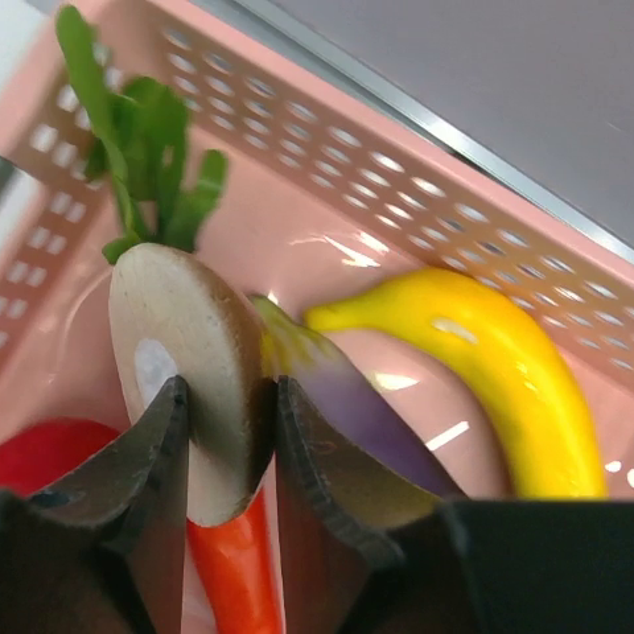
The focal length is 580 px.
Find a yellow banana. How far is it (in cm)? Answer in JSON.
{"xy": [431, 307], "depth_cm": 21.0}
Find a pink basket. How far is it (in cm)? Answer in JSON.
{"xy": [353, 205], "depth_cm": 22.4}
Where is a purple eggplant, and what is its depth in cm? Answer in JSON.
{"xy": [303, 355], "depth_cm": 20.9}
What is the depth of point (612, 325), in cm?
18.8
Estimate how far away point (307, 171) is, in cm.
21.9
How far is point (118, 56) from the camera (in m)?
0.191
